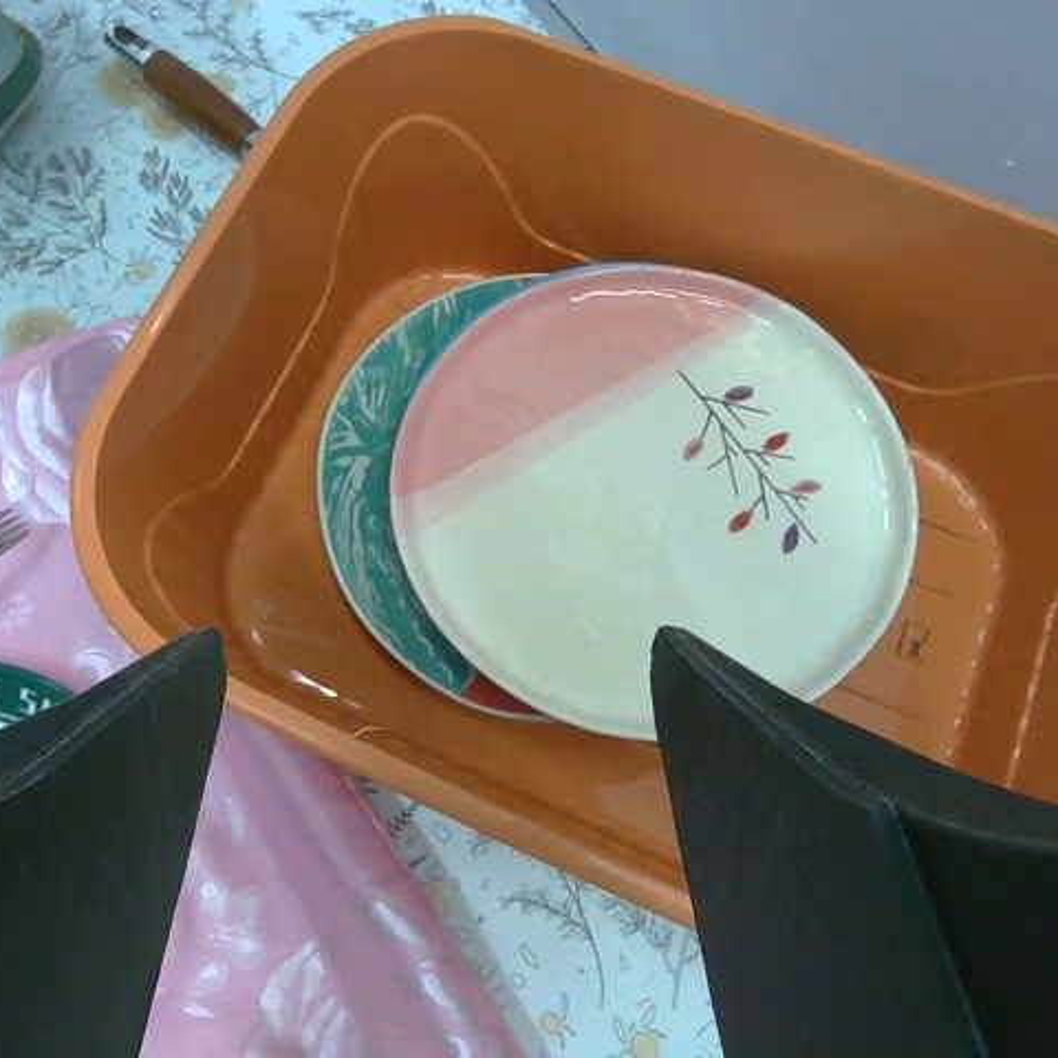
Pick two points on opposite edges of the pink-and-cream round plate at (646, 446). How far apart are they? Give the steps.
Actual span ≈ 20.8 cm
Edge pixels: (402, 555), (901, 433)
Apparent span = √((901 − 402)² + (555 − 433)²) = 514 px
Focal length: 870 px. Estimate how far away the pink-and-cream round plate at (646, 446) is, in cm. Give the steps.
Distance = focal length × actual span / apparent span = 870 × 20.8 / 514 = 35.2 cm
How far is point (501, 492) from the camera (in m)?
0.360
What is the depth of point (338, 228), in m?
0.389
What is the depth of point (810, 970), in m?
0.085
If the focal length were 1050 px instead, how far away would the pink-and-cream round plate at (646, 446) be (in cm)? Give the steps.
Distance = focal length × actual span / apparent span = 1050 × 20.8 / 514 = 42.5 cm
